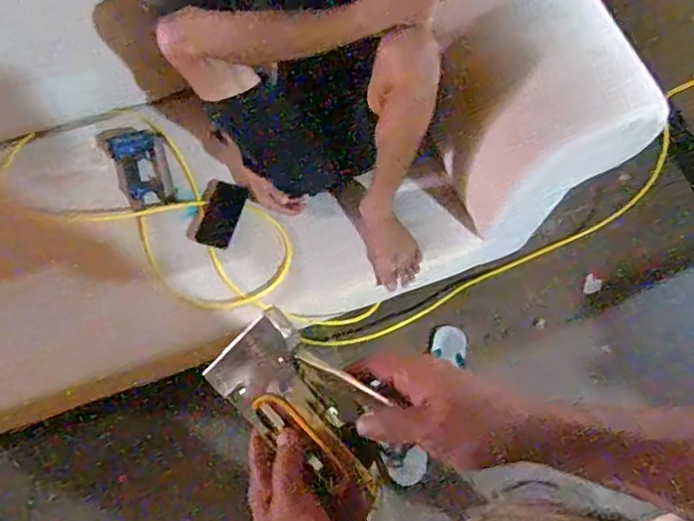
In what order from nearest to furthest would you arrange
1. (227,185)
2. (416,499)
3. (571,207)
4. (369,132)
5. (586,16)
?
(416,499) < (586,16) < (369,132) < (227,185) < (571,207)

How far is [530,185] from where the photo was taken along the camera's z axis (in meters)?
1.201

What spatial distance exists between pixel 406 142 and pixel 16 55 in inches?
36.46

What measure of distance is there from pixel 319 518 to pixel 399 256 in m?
0.861

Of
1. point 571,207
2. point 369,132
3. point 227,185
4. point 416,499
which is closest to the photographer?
point 416,499

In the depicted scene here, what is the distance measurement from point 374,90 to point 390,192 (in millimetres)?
233

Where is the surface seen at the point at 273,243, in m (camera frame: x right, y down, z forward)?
(-0.164, -0.039, 1.264)

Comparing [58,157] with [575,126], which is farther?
[58,157]

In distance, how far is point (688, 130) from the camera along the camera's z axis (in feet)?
5.129

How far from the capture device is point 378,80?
1.082 metres

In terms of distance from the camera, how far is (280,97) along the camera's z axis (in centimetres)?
119.7

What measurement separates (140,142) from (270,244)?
0.422 m

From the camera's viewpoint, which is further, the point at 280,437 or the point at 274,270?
the point at 274,270

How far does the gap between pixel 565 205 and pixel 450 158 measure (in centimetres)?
46.3

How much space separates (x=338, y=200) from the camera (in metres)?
1.271

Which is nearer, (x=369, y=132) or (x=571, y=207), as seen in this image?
(x=369, y=132)

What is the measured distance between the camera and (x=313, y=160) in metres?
1.253

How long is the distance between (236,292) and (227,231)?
0.493ft

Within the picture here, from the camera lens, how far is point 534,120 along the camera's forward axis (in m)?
1.136

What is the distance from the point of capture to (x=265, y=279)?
4.062 feet

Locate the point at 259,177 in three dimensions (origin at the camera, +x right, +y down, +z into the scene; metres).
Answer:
(-0.196, -0.187, 1.271)

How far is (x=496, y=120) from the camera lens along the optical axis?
45.99 inches

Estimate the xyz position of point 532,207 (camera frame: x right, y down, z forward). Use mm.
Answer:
(398, -114, 1214)
